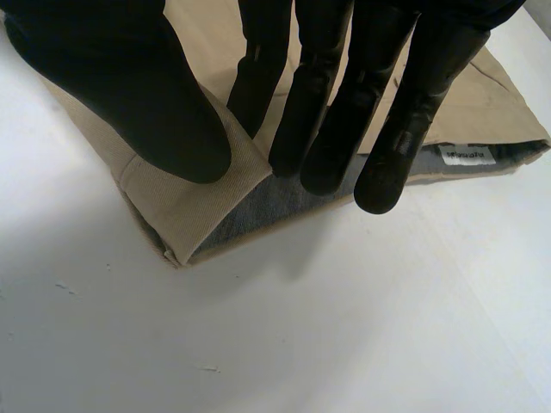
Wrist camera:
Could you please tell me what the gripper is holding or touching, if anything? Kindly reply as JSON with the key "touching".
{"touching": "folded tan cloth item with a dark grey inside"}

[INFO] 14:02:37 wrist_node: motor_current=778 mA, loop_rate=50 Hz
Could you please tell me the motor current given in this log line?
It is 778 mA.

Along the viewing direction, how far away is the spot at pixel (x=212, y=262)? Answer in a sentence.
The spot at pixel (x=212, y=262) is at a depth of 0.153 m.

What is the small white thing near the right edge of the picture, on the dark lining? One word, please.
Label

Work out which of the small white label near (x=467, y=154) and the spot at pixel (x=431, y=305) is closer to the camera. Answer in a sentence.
Looking at the small white label near (x=467, y=154) and the spot at pixel (x=431, y=305), what sits nearer the lens is the spot at pixel (x=431, y=305).

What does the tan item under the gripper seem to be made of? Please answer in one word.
Fabric

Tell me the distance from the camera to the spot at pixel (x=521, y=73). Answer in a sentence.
Judging by eye, the spot at pixel (x=521, y=73) is 0.430 m from the camera.

